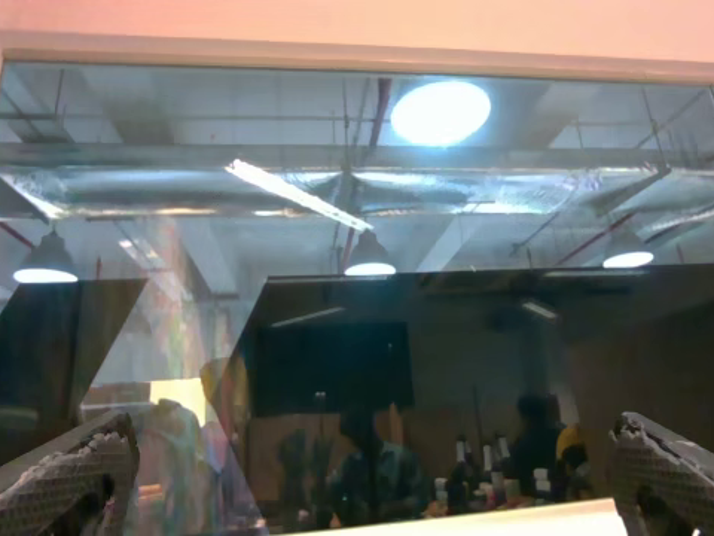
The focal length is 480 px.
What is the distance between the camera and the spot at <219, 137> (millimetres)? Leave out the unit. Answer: 1007
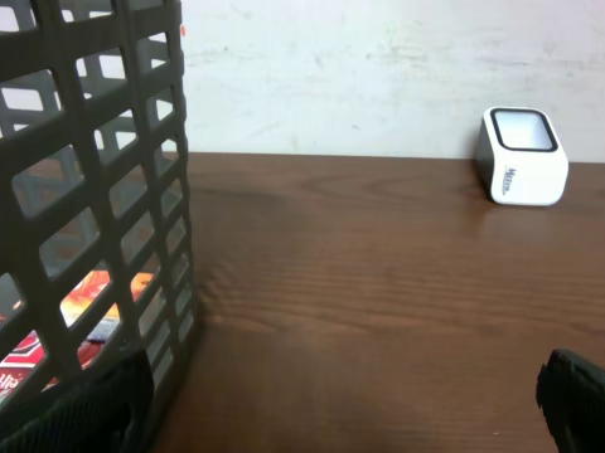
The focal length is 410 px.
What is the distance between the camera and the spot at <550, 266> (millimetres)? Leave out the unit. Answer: 378
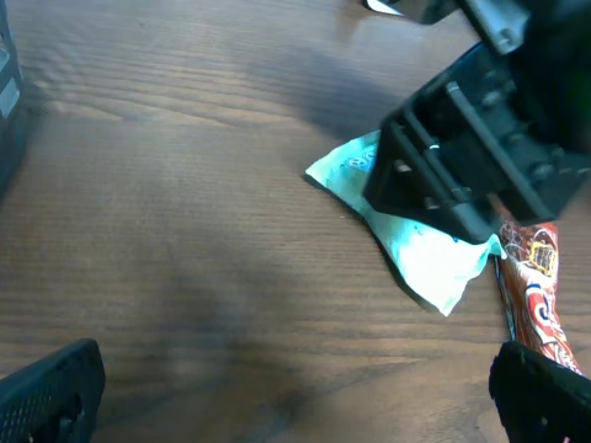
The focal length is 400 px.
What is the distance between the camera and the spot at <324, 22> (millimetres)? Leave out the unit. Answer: 417
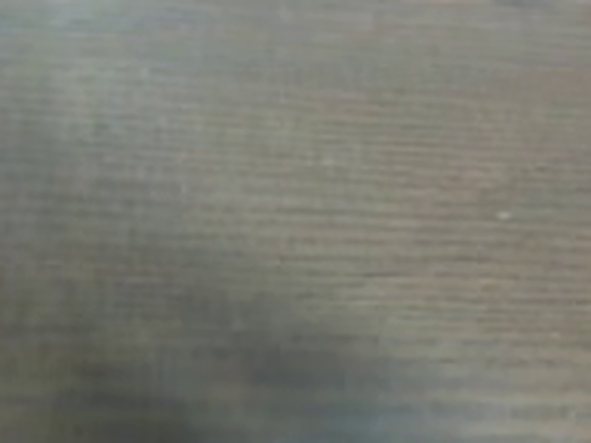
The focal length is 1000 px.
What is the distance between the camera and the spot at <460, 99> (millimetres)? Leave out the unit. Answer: 288
